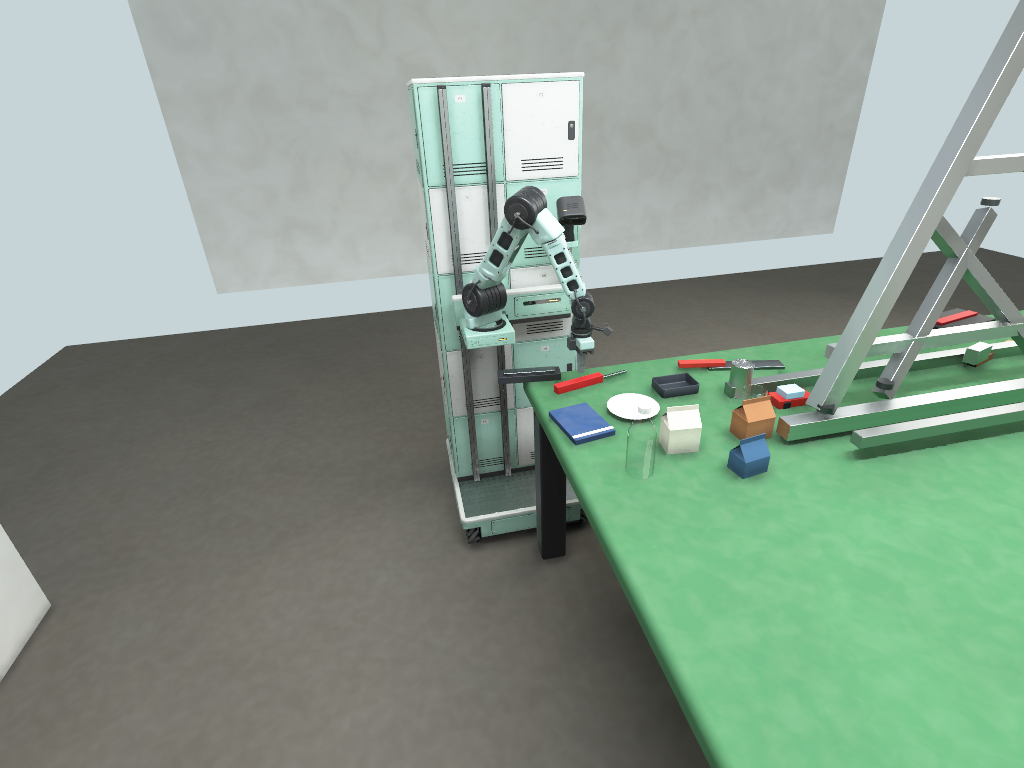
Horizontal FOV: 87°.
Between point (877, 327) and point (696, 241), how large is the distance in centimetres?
537.1

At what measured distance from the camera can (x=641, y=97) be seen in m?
5.590

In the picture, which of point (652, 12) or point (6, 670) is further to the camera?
point (652, 12)

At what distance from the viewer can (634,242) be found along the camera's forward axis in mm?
6284

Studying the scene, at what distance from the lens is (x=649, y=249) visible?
636.2cm

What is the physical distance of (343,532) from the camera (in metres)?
2.383

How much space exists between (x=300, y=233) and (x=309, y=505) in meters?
3.803

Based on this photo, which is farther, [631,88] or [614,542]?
[631,88]

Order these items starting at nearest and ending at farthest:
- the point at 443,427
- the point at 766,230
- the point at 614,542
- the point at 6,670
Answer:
the point at 614,542 < the point at 6,670 < the point at 443,427 < the point at 766,230

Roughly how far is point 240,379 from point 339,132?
2748mm

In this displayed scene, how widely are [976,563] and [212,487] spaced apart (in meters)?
2.922

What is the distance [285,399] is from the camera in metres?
3.498

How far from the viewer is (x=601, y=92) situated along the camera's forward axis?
216.11 inches

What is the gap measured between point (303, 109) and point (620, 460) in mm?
5018

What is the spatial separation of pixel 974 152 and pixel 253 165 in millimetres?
5438

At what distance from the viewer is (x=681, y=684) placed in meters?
0.910

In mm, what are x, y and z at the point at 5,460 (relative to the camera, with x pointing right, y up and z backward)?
(-2801, -423, -3003)

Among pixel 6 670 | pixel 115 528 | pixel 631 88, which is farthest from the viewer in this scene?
pixel 631 88

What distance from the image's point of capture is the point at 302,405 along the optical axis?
341.8cm

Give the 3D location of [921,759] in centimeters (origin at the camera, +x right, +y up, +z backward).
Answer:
(59.4, -54.5, -78.8)

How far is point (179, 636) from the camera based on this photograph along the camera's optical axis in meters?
1.944

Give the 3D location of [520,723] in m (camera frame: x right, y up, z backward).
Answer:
(0.025, -1.015, -1.623)

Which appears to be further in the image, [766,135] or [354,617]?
[766,135]
